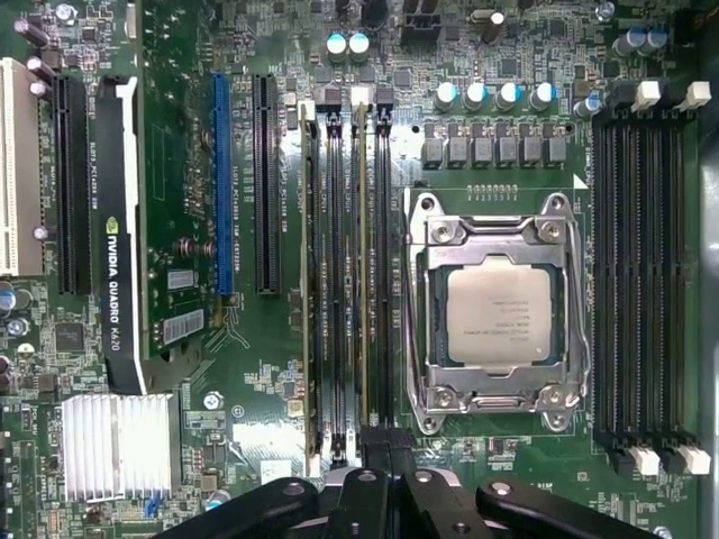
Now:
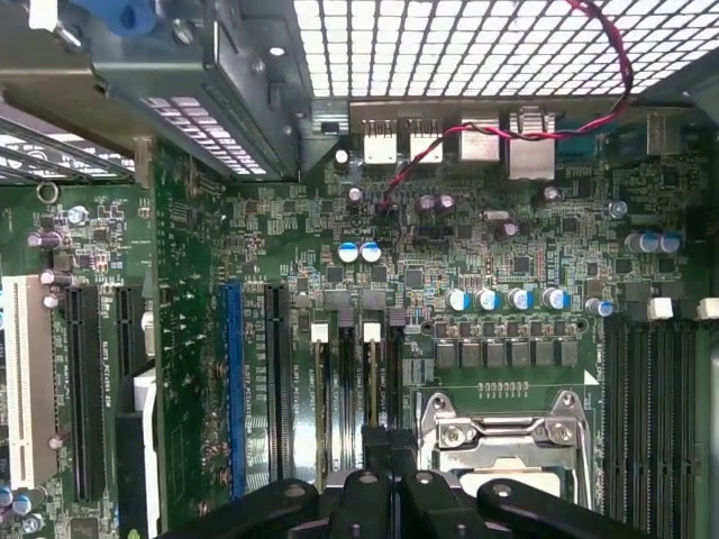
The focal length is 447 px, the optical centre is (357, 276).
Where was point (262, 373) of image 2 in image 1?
[249, 174]
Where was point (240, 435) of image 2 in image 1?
[227, 237]
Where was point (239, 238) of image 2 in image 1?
[229, 39]
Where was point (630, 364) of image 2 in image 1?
[619, 166]
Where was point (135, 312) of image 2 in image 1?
hidden
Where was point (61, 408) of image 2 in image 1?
[47, 210]
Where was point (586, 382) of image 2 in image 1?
[576, 186]
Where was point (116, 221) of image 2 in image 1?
[105, 21]
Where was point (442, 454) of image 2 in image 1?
[430, 250]
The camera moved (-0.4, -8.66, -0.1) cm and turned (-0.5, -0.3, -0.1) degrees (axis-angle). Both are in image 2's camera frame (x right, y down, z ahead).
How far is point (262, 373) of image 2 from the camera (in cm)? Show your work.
In image 1: (249, 174)
Lens distortion: small
With the camera's turn undone = (249, 174) rotated by (0.5, 0.3, 0.1) degrees = (251, 170)
Shift in y = 170 - 373 = -203 px
Pixels from centre = 170 - 276 = -106 px
Depth = (focal length · move down - pixels from centre · move ahead) / shift = (447 · (-8.66) - (-106) · (-0.1)) / (-203) = (-3871.02 - 10.6) / (-203) = -3881.62 / (-203) = 19.1 cm
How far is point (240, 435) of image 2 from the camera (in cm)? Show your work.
In image 1: (227, 237)
Lens distortion: small
With the camera's turn undone = (227, 237) rotated by (0.5, 0.3, 0.1) degrees = (230, 233)
Shift in y = 233 - 435 = -202 px
Pixels from centre = 233 - 276 = -43 px
Depth = (focal length · move down - pixels from centre · move ahead) / shift = (447 · (-8.66) - (-43) · (-0.1)) / (-202) = (-3871.02 - 4.3) / (-202) = -3875.32 / (-202) = 19.2 cm
